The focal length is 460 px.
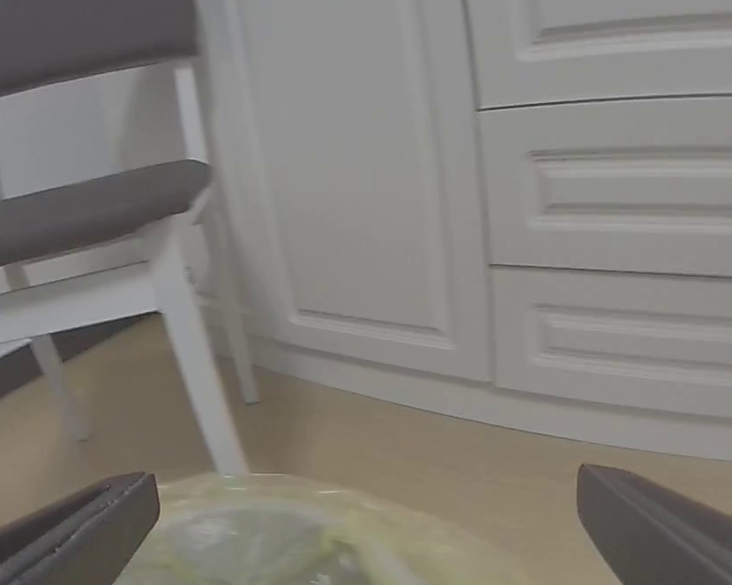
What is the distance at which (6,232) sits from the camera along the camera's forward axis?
0.270 meters

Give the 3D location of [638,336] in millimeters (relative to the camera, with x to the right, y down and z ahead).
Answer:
(313, 54, 483)

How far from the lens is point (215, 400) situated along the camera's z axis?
0.376 metres

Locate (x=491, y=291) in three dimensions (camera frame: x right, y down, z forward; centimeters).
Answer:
(15.7, -0.1, 56.1)

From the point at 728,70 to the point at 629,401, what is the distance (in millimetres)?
387

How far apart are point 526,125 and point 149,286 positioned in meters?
0.397

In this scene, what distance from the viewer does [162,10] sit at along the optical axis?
53.6 cm

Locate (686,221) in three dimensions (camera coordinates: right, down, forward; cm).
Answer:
(32.5, -6.6, 40.3)

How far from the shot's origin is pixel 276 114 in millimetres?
619

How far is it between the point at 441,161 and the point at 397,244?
130mm

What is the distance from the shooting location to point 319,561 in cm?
24.6

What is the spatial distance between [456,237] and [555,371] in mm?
212

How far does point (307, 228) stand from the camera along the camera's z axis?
2.221ft

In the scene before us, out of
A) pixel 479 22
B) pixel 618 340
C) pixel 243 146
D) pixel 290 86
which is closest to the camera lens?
pixel 479 22

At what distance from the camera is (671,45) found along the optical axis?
34.6 cm

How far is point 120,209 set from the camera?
288 millimetres

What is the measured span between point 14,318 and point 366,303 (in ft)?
1.520

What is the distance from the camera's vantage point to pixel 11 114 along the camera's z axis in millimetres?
835

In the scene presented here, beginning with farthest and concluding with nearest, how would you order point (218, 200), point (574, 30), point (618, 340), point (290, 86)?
point (218, 200) → point (290, 86) → point (618, 340) → point (574, 30)

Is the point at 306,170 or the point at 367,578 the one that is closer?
the point at 367,578

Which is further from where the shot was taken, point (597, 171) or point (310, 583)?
point (597, 171)

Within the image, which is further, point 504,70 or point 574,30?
point 504,70
